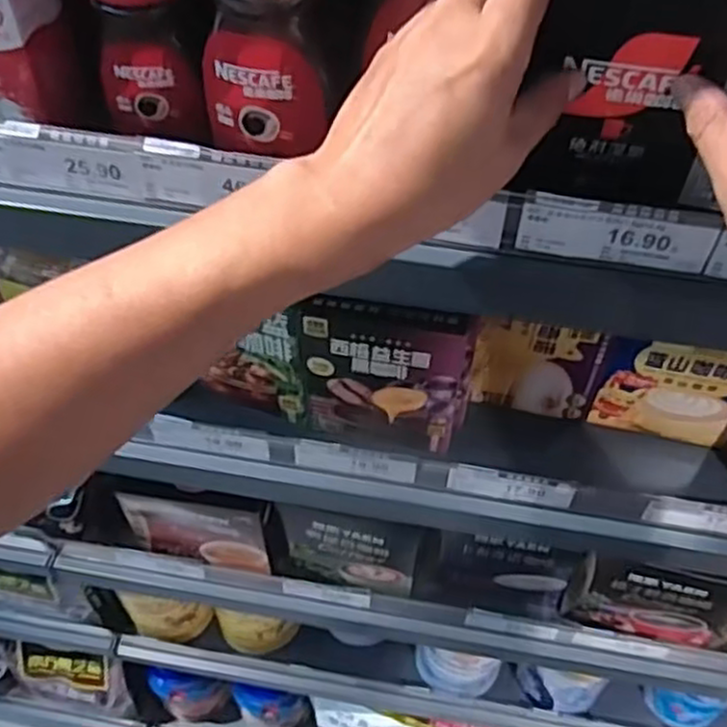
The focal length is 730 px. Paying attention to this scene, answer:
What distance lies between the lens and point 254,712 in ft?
4.28

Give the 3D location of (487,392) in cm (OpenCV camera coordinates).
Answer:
(11.2, 2.5, 65.7)

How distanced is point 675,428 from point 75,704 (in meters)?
1.10

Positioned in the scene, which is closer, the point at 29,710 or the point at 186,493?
the point at 186,493

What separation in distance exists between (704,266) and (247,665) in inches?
36.66

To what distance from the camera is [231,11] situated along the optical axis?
35.6cm

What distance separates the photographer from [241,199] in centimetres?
30.4

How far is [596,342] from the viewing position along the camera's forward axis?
0.58 metres

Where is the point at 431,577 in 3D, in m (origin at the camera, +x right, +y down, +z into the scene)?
(0.077, 0.236, 0.835)

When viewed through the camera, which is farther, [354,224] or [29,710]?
[29,710]

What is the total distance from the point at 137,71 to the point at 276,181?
0.17 meters

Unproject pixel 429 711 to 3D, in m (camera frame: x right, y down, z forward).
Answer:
(0.096, 0.493, 1.084)

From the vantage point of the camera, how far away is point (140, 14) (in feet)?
1.28

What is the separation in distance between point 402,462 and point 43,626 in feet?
2.60

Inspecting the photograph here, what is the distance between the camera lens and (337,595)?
33.69 inches

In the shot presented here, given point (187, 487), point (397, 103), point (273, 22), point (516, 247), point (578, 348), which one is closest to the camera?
point (397, 103)

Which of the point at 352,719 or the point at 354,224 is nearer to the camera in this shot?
the point at 354,224

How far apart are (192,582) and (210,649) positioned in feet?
0.98

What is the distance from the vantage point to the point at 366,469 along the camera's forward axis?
2.010 ft

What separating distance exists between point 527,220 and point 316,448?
0.970 ft

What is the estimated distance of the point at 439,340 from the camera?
1.722 feet

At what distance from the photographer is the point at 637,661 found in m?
0.84

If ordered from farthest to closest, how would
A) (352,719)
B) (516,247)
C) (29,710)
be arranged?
(29,710), (352,719), (516,247)
